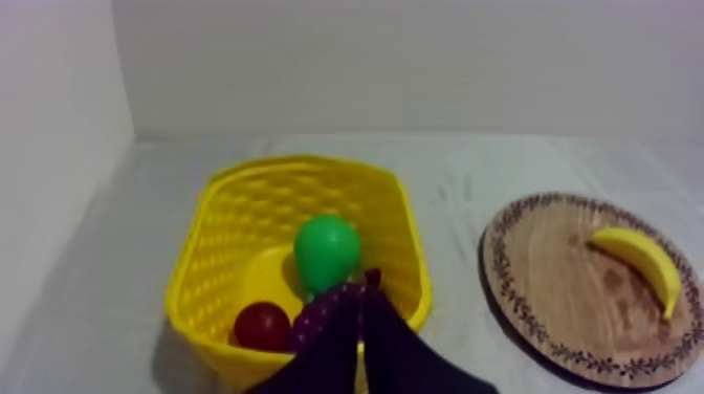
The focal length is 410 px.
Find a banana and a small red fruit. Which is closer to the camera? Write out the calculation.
Banana: at (621, 241), depth ≈ 42.8 cm
Small red fruit: at (262, 326), depth ≈ 31.2 cm
Compare the depths: 31.2 < 42.8
Closer: small red fruit
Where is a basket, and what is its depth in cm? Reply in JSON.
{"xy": [236, 271], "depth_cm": 40.2}
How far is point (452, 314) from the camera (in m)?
0.387
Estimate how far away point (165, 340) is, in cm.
35.0
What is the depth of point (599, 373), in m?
0.302
